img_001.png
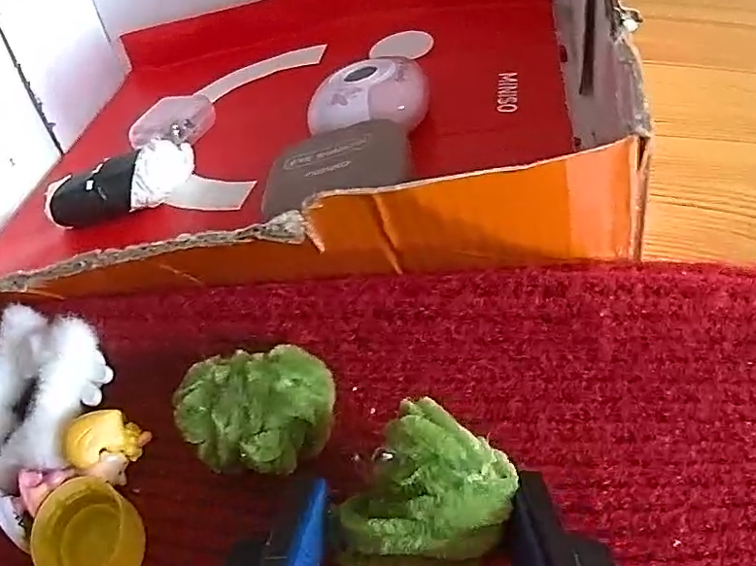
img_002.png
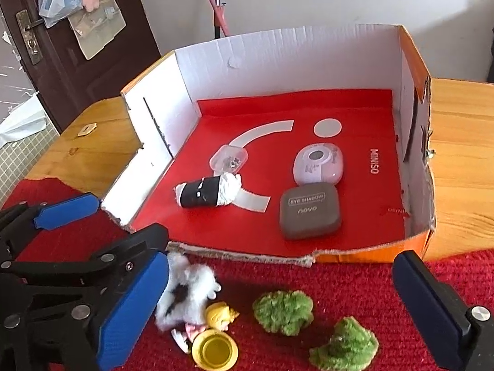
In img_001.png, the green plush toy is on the left.
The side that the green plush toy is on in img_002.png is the right.
